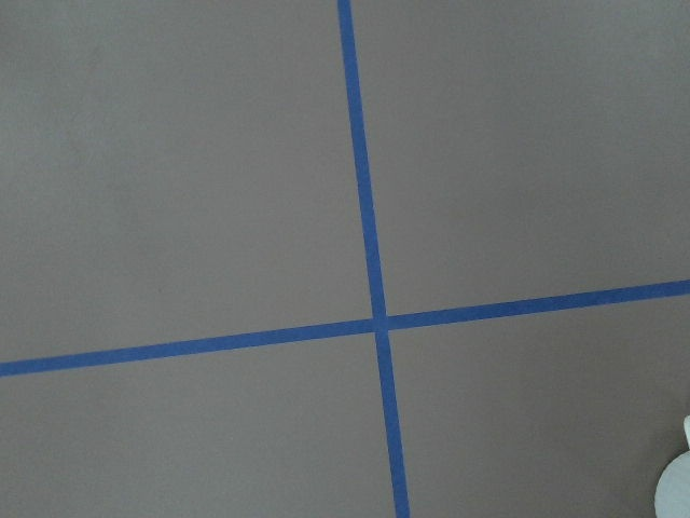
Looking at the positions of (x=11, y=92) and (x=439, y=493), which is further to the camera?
(x=11, y=92)

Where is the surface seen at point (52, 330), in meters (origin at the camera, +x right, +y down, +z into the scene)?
(-0.217, 0.051, 0.370)

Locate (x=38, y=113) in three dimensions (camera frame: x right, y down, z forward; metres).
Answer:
(-0.234, -0.113, 0.381)

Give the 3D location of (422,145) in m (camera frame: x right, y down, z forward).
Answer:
(0.055, -0.085, 0.363)

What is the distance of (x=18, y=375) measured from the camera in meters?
0.370

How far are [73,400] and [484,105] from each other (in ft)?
1.209

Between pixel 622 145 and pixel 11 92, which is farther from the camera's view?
pixel 11 92

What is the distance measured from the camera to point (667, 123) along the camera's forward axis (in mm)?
355

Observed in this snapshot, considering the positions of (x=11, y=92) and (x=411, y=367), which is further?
(x=11, y=92)

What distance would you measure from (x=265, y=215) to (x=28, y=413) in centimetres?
22.8

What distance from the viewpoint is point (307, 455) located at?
13.96 inches

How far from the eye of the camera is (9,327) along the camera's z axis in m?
0.372

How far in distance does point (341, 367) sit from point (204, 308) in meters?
0.108

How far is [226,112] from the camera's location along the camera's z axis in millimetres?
373

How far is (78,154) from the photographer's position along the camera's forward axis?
1.237ft

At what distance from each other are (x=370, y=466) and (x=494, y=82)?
288 mm

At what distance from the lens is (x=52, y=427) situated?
366 mm

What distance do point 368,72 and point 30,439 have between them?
36.6 centimetres

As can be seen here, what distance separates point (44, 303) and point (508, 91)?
37.4 cm

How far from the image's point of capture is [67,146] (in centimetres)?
37.8

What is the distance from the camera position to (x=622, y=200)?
1.158 feet
